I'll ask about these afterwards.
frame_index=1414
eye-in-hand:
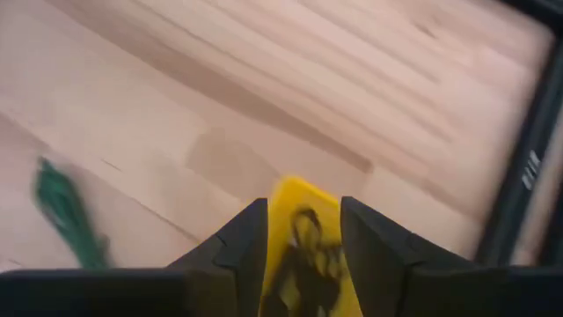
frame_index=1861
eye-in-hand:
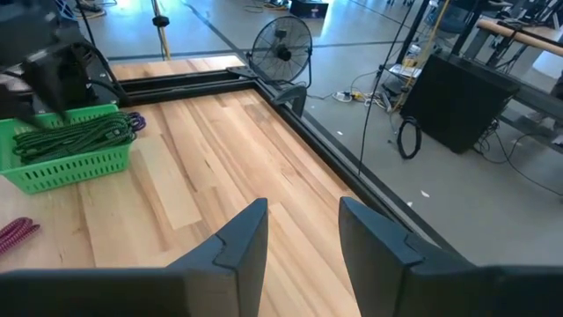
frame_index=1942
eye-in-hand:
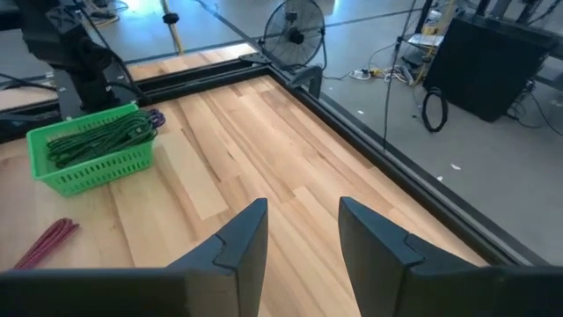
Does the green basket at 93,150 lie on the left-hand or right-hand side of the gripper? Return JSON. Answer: {"answer": "left"}
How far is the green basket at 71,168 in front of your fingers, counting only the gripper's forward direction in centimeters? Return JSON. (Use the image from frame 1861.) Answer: {"answer_cm": 25.4}
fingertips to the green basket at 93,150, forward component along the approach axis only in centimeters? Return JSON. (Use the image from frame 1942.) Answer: {"answer_cm": 28.4}
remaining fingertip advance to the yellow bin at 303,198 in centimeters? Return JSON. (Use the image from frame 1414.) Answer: {"answer_cm": 8.7}
